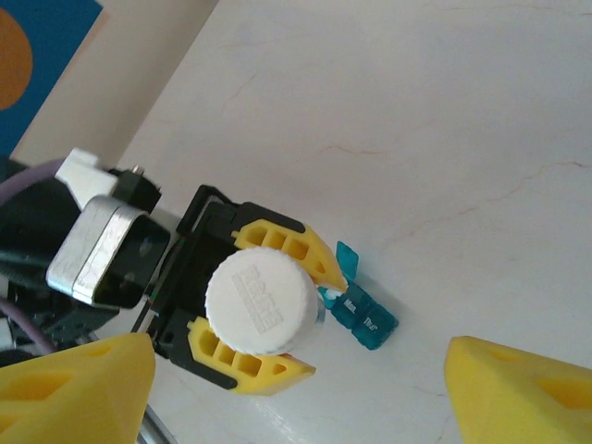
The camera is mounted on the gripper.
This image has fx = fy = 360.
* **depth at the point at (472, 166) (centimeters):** 37.7
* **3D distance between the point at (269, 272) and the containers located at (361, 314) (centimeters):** 24.0
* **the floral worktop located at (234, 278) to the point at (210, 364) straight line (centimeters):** not visible
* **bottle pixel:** (262, 303)
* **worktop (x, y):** (416, 139)
